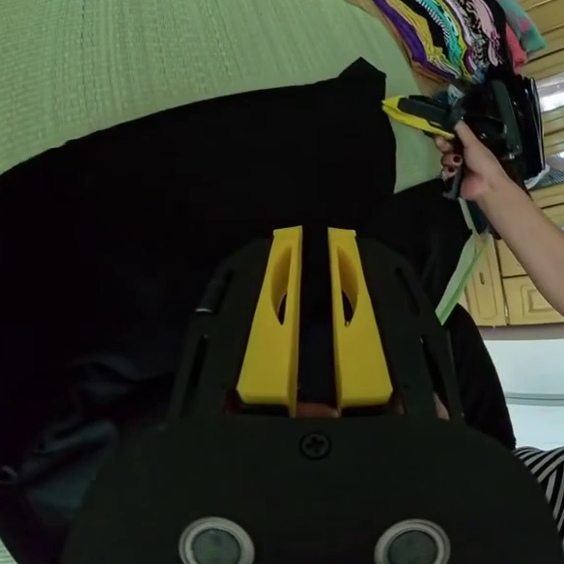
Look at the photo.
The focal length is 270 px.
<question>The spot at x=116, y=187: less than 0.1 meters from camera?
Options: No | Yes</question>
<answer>No</answer>
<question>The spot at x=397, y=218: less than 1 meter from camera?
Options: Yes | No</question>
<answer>Yes</answer>
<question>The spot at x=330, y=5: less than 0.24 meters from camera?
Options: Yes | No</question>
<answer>No</answer>
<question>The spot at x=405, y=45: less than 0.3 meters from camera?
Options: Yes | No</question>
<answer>No</answer>
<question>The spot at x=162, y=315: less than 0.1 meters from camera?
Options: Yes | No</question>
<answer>No</answer>
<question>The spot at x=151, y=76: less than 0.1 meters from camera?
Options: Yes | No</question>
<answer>No</answer>
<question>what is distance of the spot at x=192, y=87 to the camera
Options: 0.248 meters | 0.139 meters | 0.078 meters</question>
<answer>0.248 meters</answer>
